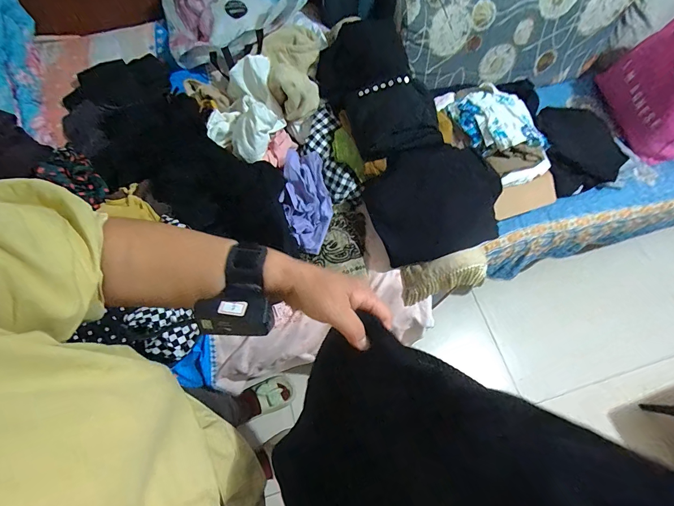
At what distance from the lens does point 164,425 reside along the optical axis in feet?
0.93

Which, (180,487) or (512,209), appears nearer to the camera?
(180,487)

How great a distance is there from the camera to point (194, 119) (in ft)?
2.96

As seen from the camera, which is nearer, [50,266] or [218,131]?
[50,266]

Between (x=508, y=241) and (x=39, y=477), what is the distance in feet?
3.48

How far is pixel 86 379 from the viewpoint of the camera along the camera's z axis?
23.7cm

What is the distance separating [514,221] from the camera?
3.272 ft

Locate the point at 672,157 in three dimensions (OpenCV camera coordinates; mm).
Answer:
(1053, -299, 1080)

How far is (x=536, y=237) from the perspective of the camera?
1.01 m

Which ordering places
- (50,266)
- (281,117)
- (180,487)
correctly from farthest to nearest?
(281,117) > (180,487) > (50,266)

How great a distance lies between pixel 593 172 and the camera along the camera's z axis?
3.412 ft

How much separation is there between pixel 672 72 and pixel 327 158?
95.0cm

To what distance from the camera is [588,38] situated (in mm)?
1088

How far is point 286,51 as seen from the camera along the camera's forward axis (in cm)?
94.3

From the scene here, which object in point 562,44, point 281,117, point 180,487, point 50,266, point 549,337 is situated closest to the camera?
point 50,266

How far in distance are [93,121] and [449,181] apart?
958 millimetres

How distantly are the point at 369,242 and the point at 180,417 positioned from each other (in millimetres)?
608

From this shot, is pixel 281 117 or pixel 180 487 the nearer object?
pixel 180 487

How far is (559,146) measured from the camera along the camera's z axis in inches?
41.73

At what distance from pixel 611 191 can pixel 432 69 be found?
65.1 centimetres

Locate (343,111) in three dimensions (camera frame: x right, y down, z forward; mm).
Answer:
(16, -342, 834)

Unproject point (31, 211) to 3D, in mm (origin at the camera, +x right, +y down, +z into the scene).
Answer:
(-237, -32, 267)

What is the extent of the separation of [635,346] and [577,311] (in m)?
0.22
